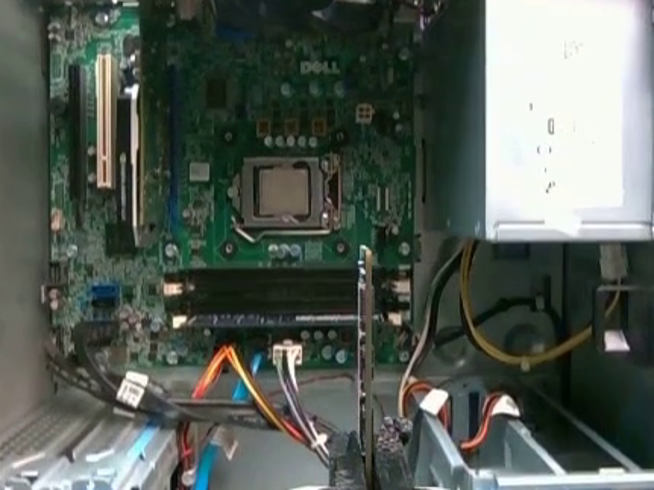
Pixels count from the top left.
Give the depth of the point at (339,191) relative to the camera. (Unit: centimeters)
40.6 centimeters
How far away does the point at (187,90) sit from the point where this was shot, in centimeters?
40.1 centimeters
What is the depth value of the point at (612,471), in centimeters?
28.7 centimeters
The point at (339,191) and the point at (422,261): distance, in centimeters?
7.7 centimeters
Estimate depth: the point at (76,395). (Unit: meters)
0.410 meters
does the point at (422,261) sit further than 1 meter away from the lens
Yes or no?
no
